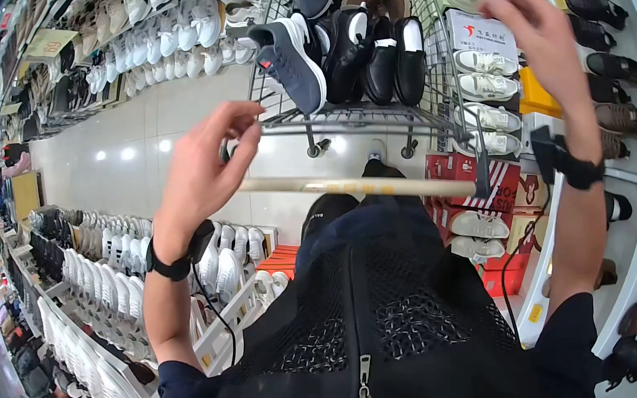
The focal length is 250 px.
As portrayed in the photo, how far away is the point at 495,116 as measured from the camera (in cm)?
70.9

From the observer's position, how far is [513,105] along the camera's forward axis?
0.758 m

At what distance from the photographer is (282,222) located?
1572mm

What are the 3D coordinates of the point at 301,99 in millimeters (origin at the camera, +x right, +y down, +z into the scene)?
(-40, -223, 535)

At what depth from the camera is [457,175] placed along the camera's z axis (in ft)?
2.876

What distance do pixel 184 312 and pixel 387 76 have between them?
0.704m

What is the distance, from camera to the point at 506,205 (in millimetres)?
866

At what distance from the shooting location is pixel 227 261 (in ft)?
3.544

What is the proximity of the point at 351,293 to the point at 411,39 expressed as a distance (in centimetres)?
62.9

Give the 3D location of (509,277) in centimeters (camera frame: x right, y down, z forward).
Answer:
(107.4, 44.1, 107.6)

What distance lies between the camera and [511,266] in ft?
3.473

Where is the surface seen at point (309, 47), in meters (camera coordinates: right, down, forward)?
(-0.025, -0.359, 0.525)

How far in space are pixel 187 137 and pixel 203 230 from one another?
12.9 cm

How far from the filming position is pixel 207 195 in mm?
227

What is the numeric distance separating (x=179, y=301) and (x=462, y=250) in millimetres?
974

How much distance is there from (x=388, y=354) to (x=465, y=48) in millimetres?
1088

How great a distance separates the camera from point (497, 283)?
3.588 feet

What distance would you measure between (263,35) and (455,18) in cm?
85.1

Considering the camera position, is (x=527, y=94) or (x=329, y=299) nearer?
(x=329, y=299)
